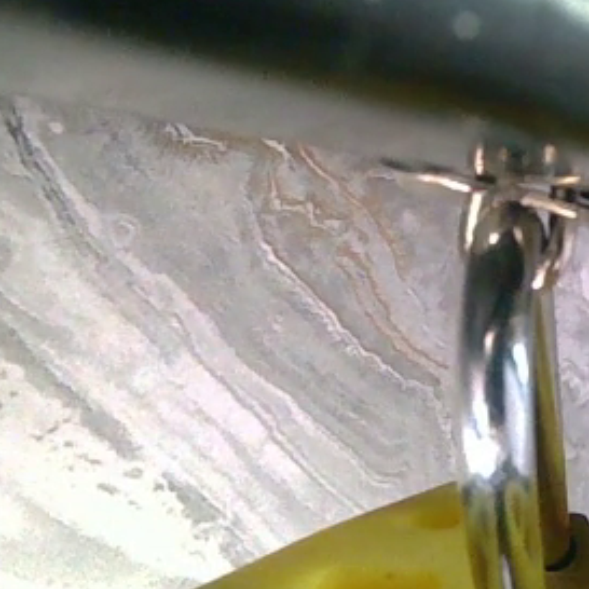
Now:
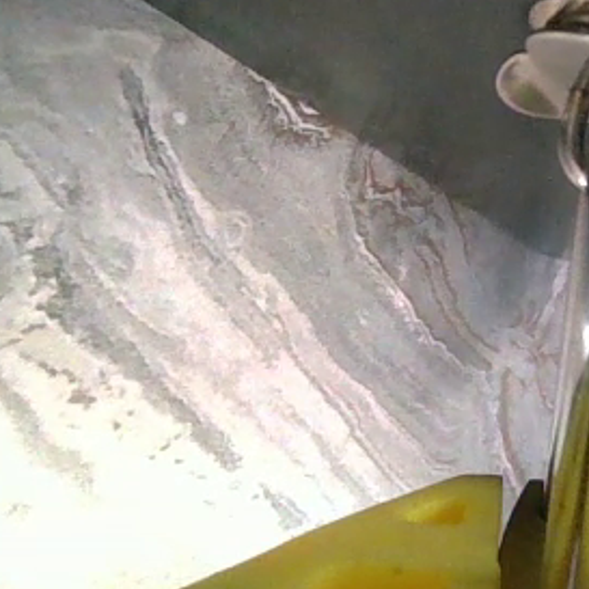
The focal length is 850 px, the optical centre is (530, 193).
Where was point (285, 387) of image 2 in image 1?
[188, 383]
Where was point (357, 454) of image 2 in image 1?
[277, 455]
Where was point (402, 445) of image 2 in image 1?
[332, 452]
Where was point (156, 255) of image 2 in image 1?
[35, 250]
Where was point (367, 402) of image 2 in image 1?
[287, 406]
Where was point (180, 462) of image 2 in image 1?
[70, 445]
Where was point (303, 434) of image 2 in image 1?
[211, 431]
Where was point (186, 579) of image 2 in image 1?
[82, 559]
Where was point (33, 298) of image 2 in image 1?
out of view
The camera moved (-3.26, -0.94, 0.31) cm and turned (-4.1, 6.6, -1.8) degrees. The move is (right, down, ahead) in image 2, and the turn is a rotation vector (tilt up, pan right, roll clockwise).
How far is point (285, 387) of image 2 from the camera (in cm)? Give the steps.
Same point in image 1: (188, 383)
Lens distortion: small
Without the rotation = (188, 383) rotated by (4.1, -6.6, 1.8) degrees = (68, 316)
Disparity in x = 68 - 285 = -217 px
Pixels from centre = 68 - 530 = -462 px
Depth = (focal length * move right - pixels from centre * move ahead) / disparity = (850 * (-3.26) - (-462) * 0.31) / (-217) = (-2771 - (-143.22)) / (-217) = -2627.78 / (-217) = 12.1 cm
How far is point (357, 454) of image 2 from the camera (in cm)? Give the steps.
Same point in image 1: (277, 455)
Lens distortion: small
Without the rotation = (277, 455) rotated by (4.1, -6.6, 1.8) degrees = (165, 390)
Disparity in x = 165 - 357 = -192 px
Pixels from centre = 165 - 530 = -365 px
Depth = (focal length * move right - pixels from centre * move ahead) / disparity = (850 * (-3.26) - (-365) * 0.31) / (-192) = (-2771 - (-113.15)) / (-192) = -2657.85 / (-192) = 13.8 cm
